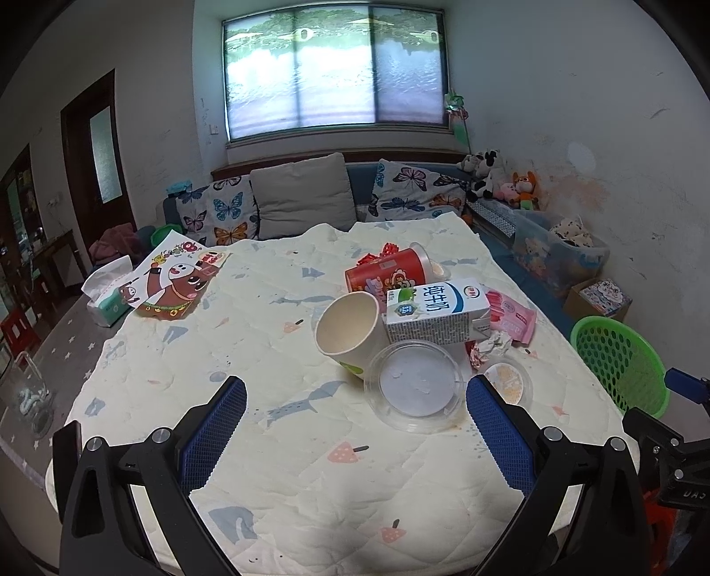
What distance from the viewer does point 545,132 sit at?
984 millimetres

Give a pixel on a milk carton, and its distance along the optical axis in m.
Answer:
(436,313), 0.257 m

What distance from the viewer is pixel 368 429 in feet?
0.821

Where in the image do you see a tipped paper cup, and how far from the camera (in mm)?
[348,328], 286 mm

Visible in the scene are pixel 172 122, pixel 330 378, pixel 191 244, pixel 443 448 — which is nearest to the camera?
pixel 443 448

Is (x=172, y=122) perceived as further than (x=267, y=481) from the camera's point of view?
Yes

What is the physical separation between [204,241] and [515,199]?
6.115ft

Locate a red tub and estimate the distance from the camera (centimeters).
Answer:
(385, 270), 37.3 centimeters

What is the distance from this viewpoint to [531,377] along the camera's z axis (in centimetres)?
27.9

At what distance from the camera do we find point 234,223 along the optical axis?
1521 mm

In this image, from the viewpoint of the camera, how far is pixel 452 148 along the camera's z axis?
2069 millimetres

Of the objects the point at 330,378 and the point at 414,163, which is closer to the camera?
the point at 330,378

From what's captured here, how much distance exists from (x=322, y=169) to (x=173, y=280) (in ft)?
4.157

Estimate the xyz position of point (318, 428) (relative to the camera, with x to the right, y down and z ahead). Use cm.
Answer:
(-3.6, 12.8, 25.4)

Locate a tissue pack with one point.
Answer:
(106, 295)

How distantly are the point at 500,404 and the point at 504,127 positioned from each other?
1.942m

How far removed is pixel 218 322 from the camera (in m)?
0.406

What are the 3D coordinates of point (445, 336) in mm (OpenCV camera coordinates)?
(92, 35, 266)

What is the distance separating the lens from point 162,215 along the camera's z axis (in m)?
1.582

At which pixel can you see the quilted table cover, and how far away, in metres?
[275,337], 0.373 metres

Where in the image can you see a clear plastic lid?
[414, 390]

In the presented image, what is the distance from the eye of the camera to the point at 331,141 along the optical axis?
6.749 ft

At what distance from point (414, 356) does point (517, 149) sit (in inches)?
67.11
